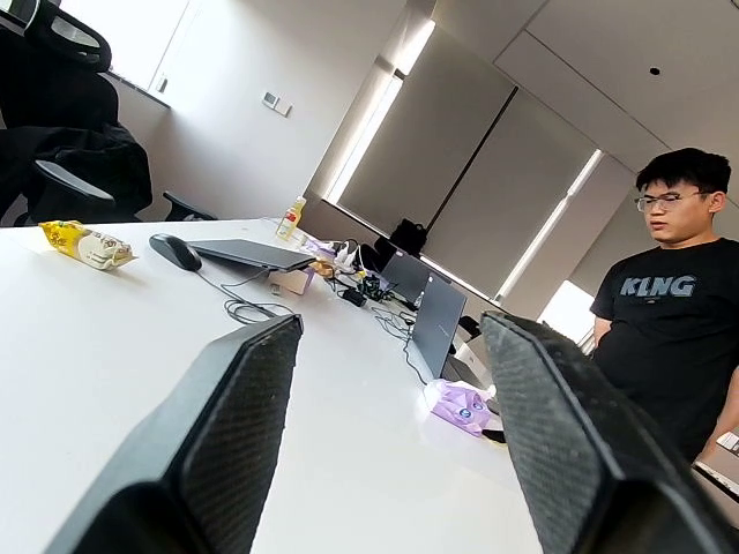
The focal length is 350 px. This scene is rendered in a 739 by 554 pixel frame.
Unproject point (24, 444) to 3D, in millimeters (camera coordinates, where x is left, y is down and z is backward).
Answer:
(248, 100, -239)

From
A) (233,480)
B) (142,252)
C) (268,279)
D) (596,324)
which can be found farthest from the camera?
(596,324)

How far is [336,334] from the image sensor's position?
2.666 feet

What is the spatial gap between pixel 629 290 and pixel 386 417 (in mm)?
854

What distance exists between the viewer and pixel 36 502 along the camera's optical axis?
0.214 m

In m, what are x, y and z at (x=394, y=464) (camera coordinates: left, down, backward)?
(-0.016, 0.222, -0.473)

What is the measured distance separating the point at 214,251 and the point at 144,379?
45.1 cm

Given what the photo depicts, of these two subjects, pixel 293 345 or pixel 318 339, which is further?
pixel 318 339

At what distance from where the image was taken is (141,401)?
33.2cm

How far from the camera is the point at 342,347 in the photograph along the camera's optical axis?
747mm

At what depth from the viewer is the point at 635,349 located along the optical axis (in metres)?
0.965

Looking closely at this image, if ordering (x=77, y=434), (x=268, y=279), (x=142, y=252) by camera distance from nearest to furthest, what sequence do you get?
(x=77, y=434) < (x=142, y=252) < (x=268, y=279)

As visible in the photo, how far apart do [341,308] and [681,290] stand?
2.984ft

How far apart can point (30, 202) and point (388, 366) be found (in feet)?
4.038

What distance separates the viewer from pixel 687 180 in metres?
0.919

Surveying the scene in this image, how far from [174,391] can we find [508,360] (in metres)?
0.069

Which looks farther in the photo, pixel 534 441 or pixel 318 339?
pixel 318 339

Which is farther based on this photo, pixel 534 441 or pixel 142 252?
pixel 142 252

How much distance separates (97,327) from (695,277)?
1245 millimetres

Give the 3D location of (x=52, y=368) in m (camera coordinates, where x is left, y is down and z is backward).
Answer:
(0.289, 0.060, -0.307)

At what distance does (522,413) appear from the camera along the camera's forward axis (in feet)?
0.245

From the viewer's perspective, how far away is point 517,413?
0.251 ft

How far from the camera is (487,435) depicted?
763 mm
